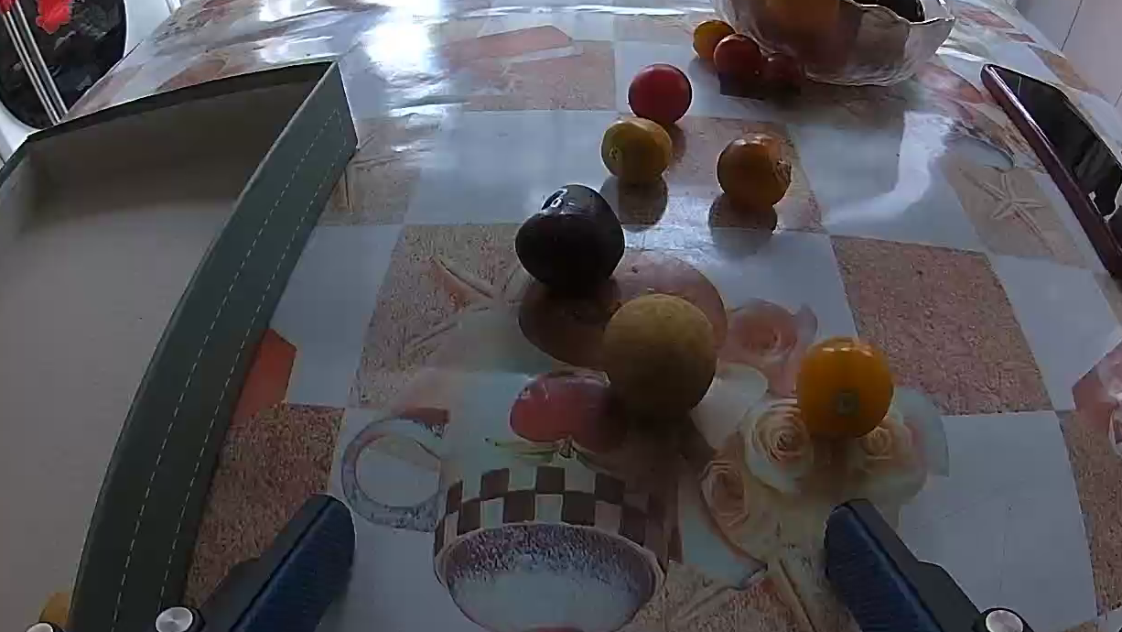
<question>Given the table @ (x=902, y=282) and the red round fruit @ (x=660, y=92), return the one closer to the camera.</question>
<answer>The table</answer>
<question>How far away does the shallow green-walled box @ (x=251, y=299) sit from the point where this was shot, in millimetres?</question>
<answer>About 131 millimetres</answer>
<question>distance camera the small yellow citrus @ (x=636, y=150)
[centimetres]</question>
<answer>About 16.3 centimetres</answer>
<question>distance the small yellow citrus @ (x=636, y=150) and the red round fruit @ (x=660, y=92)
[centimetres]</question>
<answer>About 3.5 centimetres</answer>
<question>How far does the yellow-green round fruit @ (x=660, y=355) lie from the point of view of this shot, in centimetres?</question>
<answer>About 11.5 centimetres</answer>
